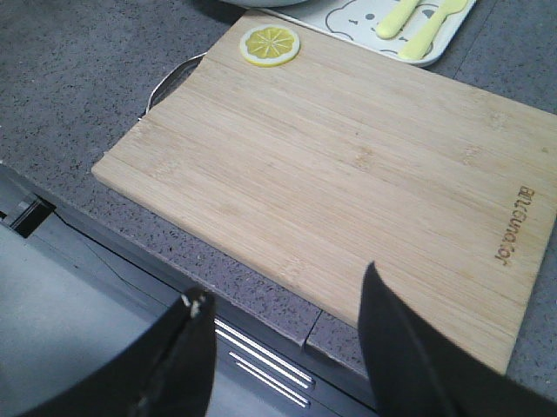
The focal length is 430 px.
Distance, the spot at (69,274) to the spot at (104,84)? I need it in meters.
Roughly 0.980 m.
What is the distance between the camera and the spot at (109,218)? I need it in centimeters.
About 34.3 cm from the camera.
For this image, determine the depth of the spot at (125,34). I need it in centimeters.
That's 45.9 cm.
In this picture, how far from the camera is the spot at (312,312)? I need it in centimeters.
Approximately 29.9 cm.
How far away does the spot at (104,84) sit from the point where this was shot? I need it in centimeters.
Roughly 42.1 cm.
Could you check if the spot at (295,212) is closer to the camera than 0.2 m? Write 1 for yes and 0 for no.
0
